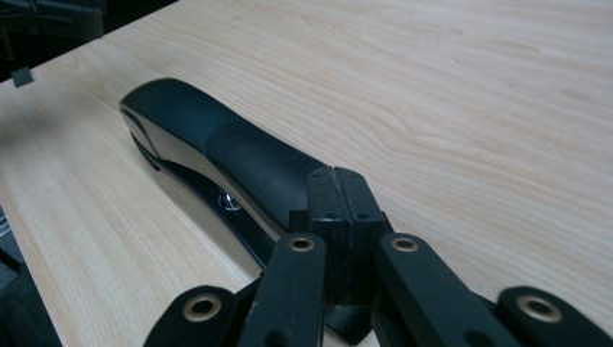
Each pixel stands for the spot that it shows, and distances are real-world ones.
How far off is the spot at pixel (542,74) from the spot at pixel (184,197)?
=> 12.1 inches
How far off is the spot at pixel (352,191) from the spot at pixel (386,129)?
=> 6.7 inches
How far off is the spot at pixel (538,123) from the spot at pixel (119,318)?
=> 11.9 inches
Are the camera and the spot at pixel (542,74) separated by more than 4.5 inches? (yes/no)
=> yes
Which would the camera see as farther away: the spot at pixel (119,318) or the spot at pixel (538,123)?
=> the spot at pixel (538,123)
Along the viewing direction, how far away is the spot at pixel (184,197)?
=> 8.9 inches
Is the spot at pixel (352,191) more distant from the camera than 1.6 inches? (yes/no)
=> yes
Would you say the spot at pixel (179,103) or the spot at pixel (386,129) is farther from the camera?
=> the spot at pixel (386,129)
